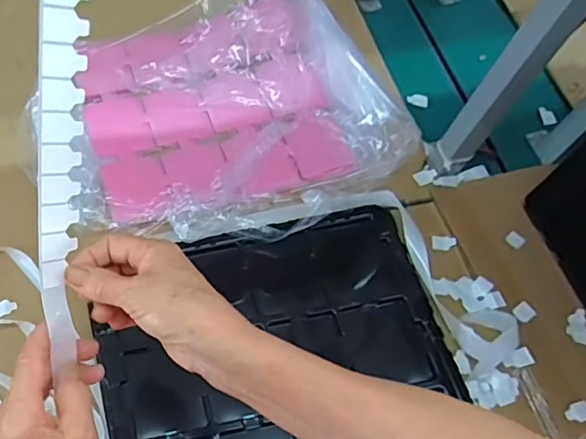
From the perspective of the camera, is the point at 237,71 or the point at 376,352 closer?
the point at 376,352

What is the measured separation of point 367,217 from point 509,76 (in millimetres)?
198

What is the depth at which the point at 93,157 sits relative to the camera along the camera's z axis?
0.69 metres

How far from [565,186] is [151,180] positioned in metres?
0.48

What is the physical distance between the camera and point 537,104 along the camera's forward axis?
0.89m

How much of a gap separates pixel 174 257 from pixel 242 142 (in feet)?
1.33

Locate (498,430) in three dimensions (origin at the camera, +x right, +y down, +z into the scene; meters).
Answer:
(0.114, 0.124, 0.354)

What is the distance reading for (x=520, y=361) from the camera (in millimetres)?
667

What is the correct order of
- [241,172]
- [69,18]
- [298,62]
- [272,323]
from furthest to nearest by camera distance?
[298,62]
[241,172]
[272,323]
[69,18]

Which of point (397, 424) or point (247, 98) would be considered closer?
point (397, 424)

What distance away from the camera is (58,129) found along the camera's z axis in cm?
33.6

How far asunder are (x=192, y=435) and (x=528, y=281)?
16.72 inches

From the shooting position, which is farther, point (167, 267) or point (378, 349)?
point (378, 349)

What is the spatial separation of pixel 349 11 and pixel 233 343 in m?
0.71

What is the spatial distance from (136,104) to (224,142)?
0.13 metres

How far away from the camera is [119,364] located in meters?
0.56

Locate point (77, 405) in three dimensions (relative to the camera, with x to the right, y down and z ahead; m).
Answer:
(-0.139, 0.121, 0.333)

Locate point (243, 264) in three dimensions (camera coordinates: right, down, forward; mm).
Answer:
(-61, 52, 655)

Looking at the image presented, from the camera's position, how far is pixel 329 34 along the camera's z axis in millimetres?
760

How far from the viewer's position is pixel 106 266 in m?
0.38

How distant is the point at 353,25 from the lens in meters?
0.92

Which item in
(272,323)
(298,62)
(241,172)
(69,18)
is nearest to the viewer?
(69,18)

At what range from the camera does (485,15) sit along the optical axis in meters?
0.96
